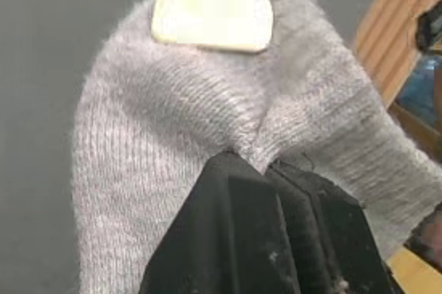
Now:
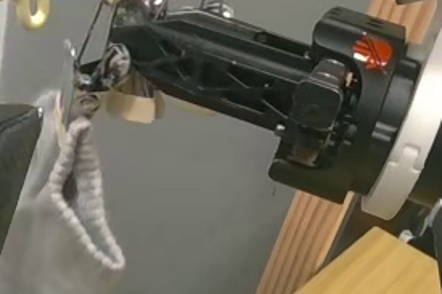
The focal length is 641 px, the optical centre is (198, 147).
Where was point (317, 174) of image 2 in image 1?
moved
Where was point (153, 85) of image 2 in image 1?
moved
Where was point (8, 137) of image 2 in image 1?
on the gripper
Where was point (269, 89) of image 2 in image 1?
moved
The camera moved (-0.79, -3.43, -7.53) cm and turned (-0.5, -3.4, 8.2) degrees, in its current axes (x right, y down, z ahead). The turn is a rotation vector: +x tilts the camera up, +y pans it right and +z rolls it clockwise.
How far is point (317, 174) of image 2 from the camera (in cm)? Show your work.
Same point in image 1: it moved, so can't triangulate
Estimated depth ≈ 19.2 cm
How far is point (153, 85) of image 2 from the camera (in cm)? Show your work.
Same point in image 1: it moved, so can't triangulate
Estimated depth ≈ 19.7 cm
